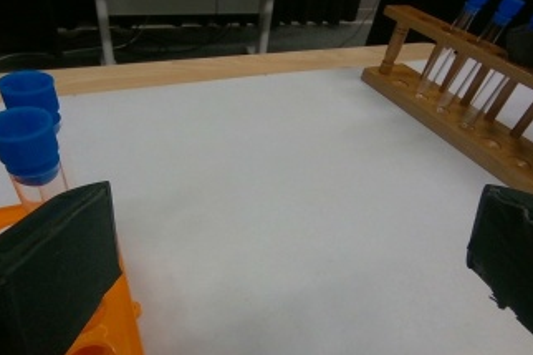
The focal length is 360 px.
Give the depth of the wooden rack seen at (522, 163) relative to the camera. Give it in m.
0.321 m
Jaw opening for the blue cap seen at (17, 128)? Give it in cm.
1.6 cm
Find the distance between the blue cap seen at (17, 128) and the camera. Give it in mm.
102 mm
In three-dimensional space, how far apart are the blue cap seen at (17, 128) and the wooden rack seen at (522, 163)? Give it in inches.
14.8 in
